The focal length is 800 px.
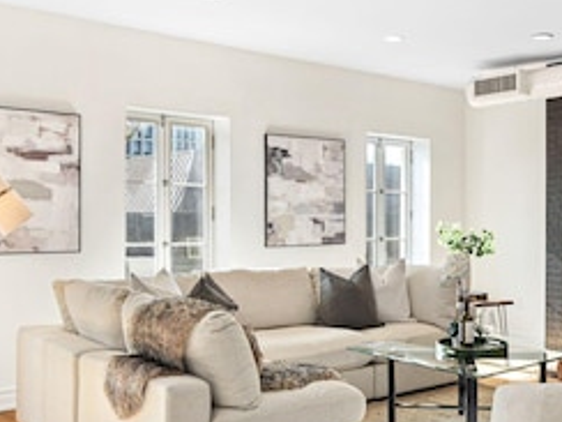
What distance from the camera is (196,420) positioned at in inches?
128

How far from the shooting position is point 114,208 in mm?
5933

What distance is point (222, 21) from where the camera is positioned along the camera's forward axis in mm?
5771

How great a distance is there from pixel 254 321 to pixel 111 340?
1781 millimetres

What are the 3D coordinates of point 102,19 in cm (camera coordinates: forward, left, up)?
(582, 116, 125)

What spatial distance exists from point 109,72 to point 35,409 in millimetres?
2480

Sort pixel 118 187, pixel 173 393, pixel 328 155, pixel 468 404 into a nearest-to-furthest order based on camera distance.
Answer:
pixel 173 393 → pixel 468 404 → pixel 118 187 → pixel 328 155

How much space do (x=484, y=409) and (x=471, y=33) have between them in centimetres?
270

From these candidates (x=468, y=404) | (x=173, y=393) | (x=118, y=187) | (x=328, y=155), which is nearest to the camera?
(x=173, y=393)

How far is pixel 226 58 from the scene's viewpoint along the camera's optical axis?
256 inches

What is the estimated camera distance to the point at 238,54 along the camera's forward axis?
657 cm

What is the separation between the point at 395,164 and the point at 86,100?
3108 millimetres

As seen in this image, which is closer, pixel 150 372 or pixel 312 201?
pixel 150 372

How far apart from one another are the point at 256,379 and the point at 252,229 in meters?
3.20

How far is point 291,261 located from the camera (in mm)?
6780

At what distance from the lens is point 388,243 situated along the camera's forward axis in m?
7.65

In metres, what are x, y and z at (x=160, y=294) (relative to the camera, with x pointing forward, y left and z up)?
(5.04, 0.73, -0.52)

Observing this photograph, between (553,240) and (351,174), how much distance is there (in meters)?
1.88

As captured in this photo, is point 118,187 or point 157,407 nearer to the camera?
point 157,407

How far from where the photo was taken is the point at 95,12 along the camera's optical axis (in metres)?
5.64

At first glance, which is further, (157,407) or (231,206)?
(231,206)

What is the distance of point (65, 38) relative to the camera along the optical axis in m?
5.76

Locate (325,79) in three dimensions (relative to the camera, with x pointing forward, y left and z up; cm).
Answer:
(706, -41, 110)
